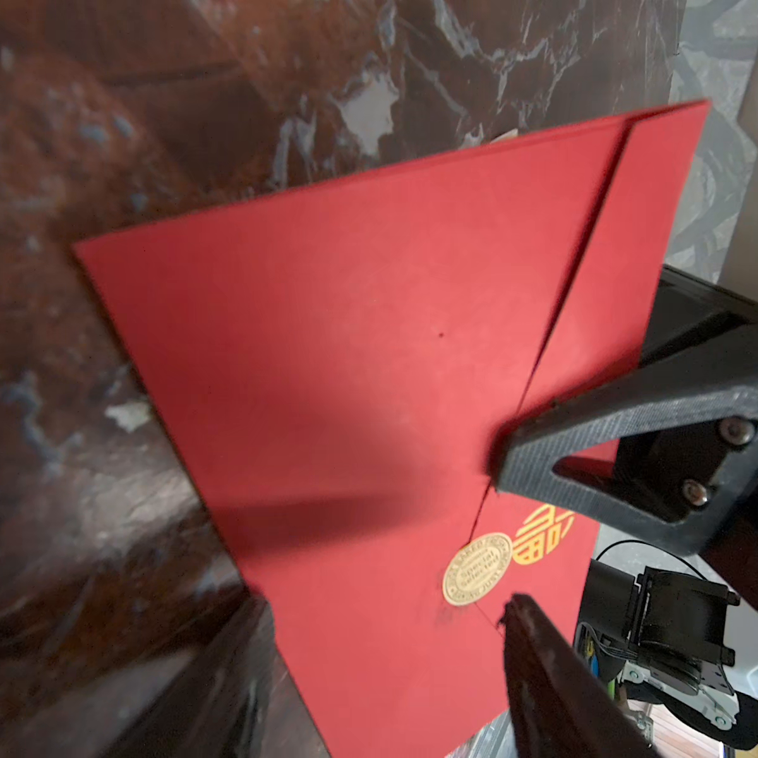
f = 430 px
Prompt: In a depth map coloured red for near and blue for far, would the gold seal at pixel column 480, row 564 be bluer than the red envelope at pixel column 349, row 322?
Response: Yes

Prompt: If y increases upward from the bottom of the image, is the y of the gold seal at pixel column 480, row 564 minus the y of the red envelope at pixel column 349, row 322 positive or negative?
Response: Negative

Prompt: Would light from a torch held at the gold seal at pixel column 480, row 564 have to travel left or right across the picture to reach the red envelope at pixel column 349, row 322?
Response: Left

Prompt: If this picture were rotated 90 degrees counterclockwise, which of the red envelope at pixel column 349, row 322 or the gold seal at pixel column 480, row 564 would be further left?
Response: The red envelope

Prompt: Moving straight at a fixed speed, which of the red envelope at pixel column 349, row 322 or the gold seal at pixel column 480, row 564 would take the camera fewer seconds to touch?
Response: The red envelope

